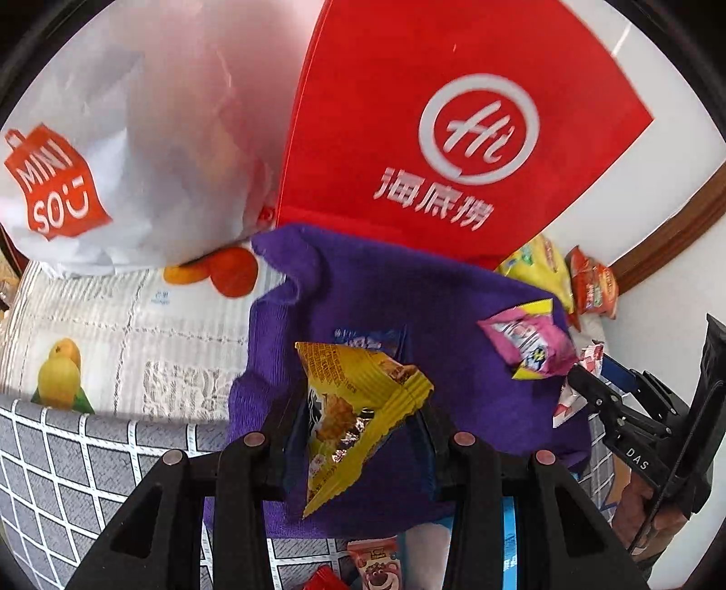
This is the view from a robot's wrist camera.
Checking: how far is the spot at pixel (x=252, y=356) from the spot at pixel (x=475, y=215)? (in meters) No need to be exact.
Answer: The 3D distance between the spot at pixel (x=252, y=356) and the spot at pixel (x=475, y=215) comes to 0.19 m.
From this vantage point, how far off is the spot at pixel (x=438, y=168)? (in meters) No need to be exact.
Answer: The spot at pixel (x=438, y=168) appears at a camera distance of 0.16 m.
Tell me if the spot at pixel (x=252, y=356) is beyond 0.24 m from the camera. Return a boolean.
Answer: False
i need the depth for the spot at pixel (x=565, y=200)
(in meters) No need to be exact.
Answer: The range from the camera to the spot at pixel (x=565, y=200) is 0.17 m.
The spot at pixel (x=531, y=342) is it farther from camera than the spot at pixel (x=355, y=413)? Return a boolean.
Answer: True
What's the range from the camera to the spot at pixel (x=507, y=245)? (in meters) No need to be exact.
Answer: The spot at pixel (x=507, y=245) lies at roughly 0.23 m from the camera.
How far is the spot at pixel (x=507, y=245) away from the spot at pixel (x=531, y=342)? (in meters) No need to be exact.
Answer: The distance of the spot at pixel (x=507, y=245) from the spot at pixel (x=531, y=342) is about 0.09 m.
